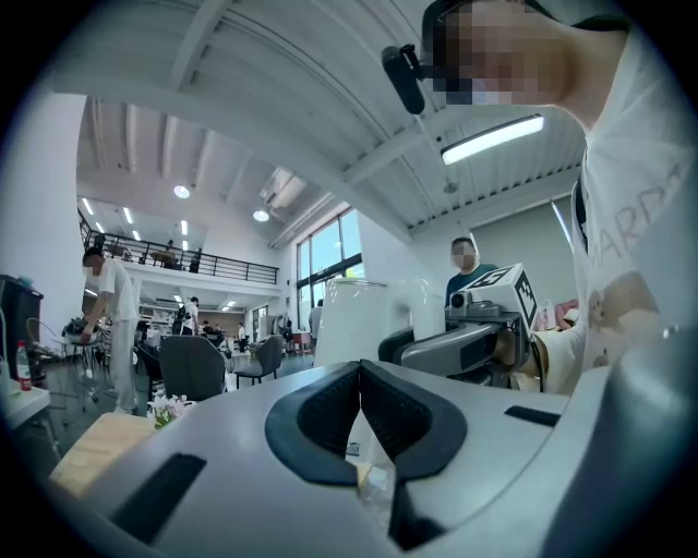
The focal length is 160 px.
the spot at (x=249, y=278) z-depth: 557 cm
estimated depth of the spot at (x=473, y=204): 257 cm
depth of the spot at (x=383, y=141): 149 cm
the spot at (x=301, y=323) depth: 602 cm
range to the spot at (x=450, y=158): 131 cm
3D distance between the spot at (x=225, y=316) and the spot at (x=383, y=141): 737 cm
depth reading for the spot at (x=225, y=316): 552 cm
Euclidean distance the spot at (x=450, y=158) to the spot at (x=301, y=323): 627 cm
